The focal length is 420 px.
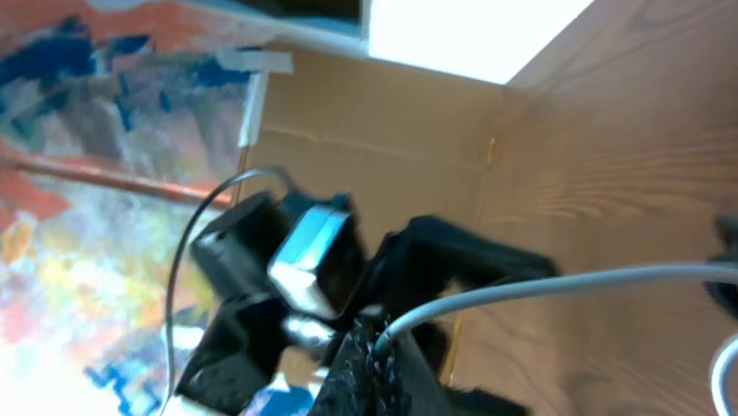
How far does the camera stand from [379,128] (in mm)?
1027

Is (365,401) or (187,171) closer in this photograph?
(365,401)

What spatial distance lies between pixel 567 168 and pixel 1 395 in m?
1.380

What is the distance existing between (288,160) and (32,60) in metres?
0.697

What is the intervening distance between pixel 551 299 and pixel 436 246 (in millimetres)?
441

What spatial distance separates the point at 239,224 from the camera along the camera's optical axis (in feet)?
0.868

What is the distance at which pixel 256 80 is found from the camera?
1.038 meters

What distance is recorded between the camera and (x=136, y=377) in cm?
102.4

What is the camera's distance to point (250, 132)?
1032 mm

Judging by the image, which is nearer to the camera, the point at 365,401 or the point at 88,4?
the point at 365,401

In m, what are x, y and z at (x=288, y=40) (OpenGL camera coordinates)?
(-0.202, 0.418, -1.042)

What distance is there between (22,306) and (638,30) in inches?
54.59

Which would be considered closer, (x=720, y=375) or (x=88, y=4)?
(x=720, y=375)

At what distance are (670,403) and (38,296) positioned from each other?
128.0 centimetres

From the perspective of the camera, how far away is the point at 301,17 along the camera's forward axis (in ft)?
3.423

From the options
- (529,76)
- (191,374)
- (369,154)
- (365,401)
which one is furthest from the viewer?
(369,154)

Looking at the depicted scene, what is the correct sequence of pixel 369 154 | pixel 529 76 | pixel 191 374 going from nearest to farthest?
pixel 191 374
pixel 529 76
pixel 369 154

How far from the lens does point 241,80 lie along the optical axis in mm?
1039

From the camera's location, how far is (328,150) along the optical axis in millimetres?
1024

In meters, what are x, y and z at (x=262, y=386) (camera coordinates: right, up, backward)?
(-0.076, -0.128, -0.298)

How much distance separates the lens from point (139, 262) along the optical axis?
1.030 m

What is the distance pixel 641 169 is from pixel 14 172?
4.327 ft

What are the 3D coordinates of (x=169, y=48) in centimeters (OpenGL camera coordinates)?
(-50.2, 40.1, -104.2)
